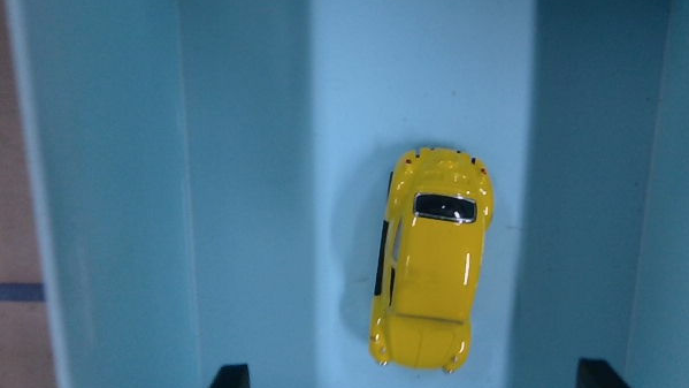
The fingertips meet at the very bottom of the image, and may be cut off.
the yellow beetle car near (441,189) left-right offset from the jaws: right by 1.7 cm
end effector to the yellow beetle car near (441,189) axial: 6.6 cm
